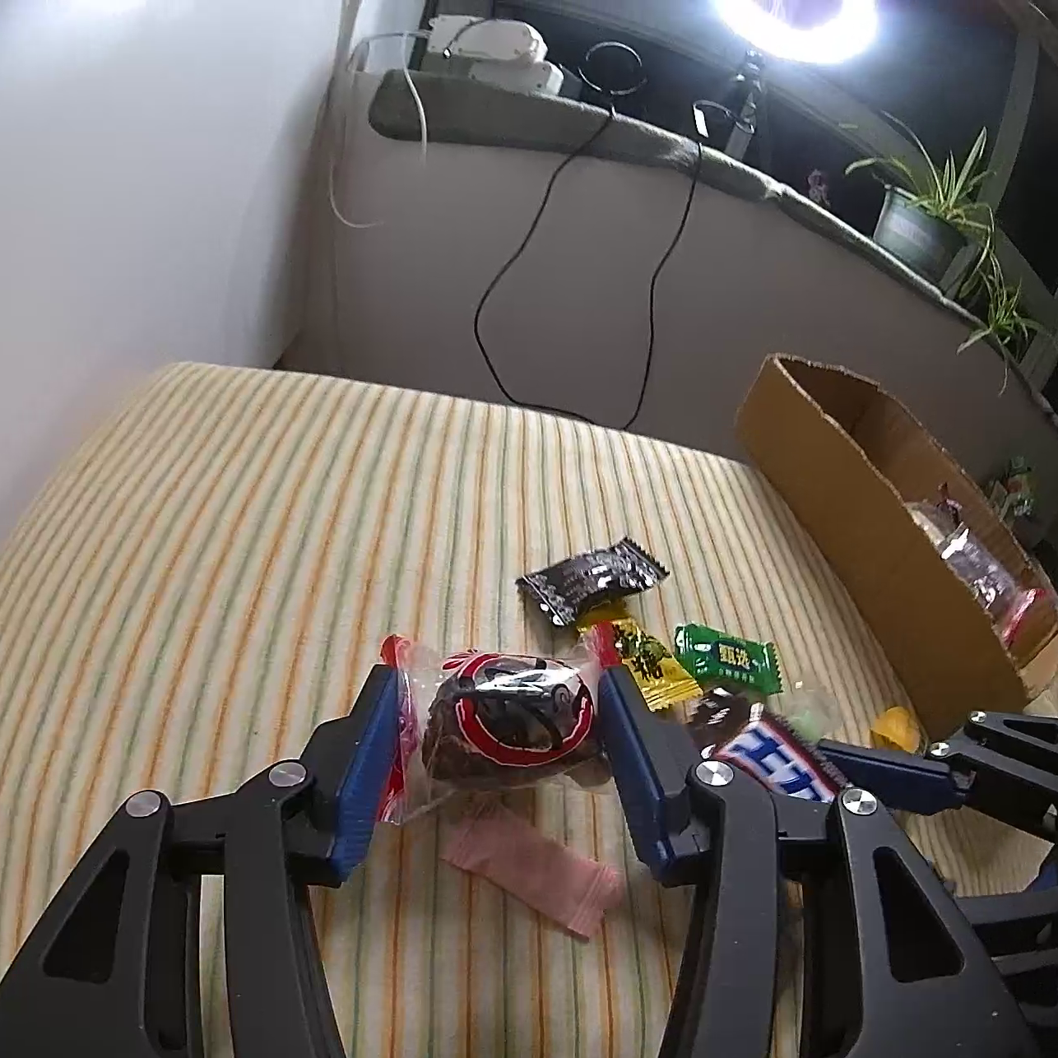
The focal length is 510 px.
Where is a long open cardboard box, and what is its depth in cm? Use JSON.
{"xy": [865, 544], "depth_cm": 21.3}
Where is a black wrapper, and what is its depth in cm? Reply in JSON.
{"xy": [594, 581], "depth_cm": 17.7}
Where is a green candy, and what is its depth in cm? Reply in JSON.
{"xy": [730, 663], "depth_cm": 17.1}
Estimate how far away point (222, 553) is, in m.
0.160
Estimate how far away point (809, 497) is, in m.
0.247
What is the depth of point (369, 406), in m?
0.231
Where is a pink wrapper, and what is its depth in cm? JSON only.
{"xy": [536, 877], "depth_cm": 11.3}
